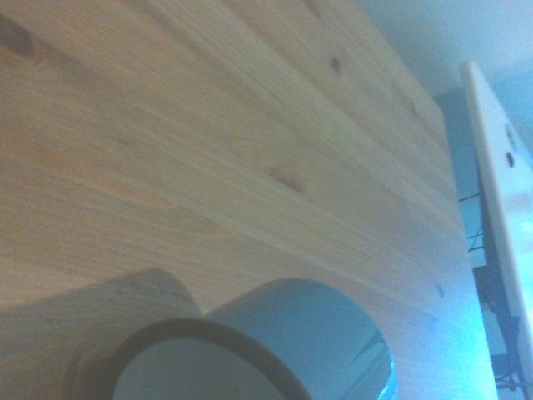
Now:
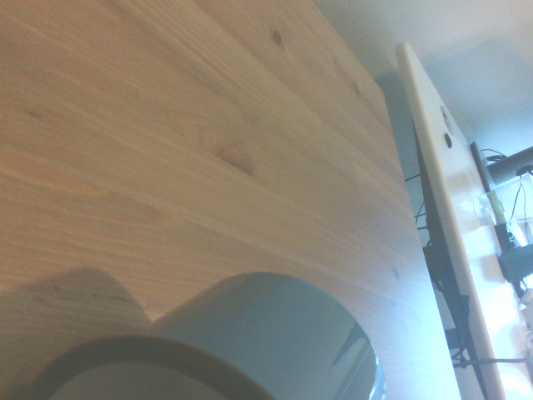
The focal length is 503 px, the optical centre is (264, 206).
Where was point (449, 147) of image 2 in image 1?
[511, 165]
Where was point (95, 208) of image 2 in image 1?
[165, 220]
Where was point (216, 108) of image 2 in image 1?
[272, 132]
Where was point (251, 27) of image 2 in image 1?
[310, 56]
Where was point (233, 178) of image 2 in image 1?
[283, 196]
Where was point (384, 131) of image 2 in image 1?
[439, 150]
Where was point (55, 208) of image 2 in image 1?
[135, 219]
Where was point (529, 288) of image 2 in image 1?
out of view
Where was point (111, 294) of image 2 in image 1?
[174, 291]
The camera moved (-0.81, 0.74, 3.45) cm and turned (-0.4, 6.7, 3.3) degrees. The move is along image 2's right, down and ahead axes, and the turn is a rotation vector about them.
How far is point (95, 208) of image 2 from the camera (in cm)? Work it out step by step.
Match in image 1: (165, 220)
Lens distortion: small
Without the rotation = (165, 220) rotated by (0.4, -6.7, -3.3) degrees = (103, 224)
Disparity in y = 224 - 208 = 16 px
Pixels from centre = 224 - 206 = 18 px
Depth = (focal length · move down - pixels from centre · move ahead) / disparity = (503 · 0.74 - 18 · 3.45) / 16 = (372.22 - 62.1) / 16 = 310.12 / 16 = 19.4 cm
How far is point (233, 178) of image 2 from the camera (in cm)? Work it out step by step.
Match in image 1: (283, 196)
Lens distortion: small
Without the rotation = (283, 196) rotated by (0.4, -6.7, -3.3) degrees = (223, 193)
Disparity in y = 193 - 178 = 15 px
Pixels from centre = 193 - 206 = -13 px
Depth = (focal length · move down - pixels from centre · move ahead) / disparity = (503 · 0.74 - (-13) · 3.45) / 15 = (372.22 - (-44.85)) / 15 = 417.07 / 15 = 27.8 cm
